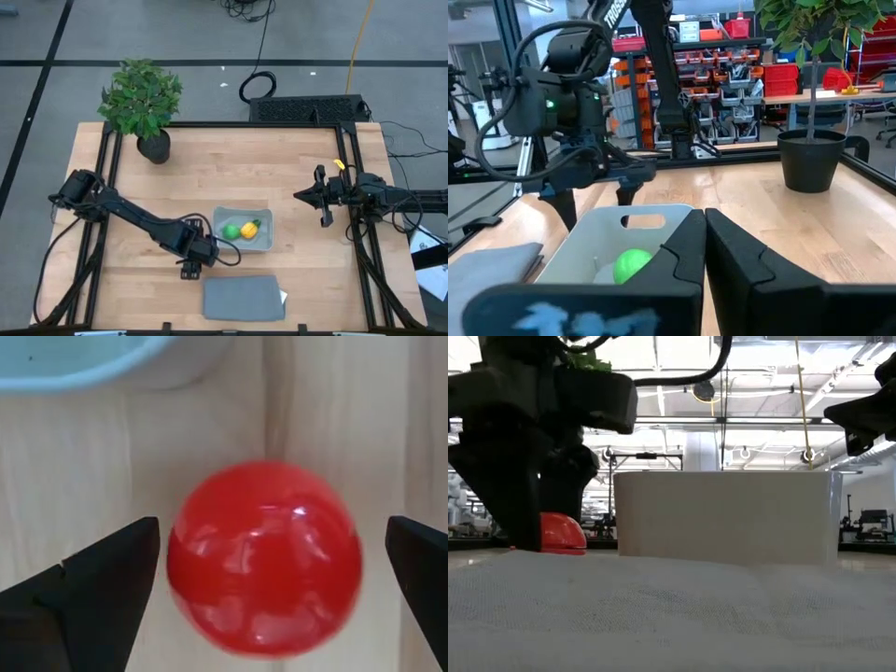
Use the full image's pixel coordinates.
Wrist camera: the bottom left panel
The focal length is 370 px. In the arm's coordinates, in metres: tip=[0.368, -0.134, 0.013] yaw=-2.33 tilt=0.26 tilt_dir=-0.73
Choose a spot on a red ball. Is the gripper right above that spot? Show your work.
Red ball: pixel (265, 557)
Going straight down, the gripper lands at: (277, 536)
Gap right in the picture ≈ -0.004 m
Gap up in the picture ≈ 0.000 m
Picture right, in the arm's axes = (cos(yaw), sin(yaw)) = (cos(-2.33), sin(-2.33)) = (-0.688, -0.725)
Picture up, in the arm's axes = (-sin(yaw), cos(yaw)) = (0.725, -0.688)
Move = gap right × picture right + gap up × picture up = -0.004 × (-0.688, -0.725) + 0.000 × (0.725, -0.688) = (0.003, 0.003) m
Target = tip + move = (0.368, -0.134) + (0.003, 0.003) = (0.371, -0.131) m
Length of the move = √(0.003² + 0.003²) = 0.004 m
Lined up (within 0.02 m)? 0.004 < 0.02, so yes
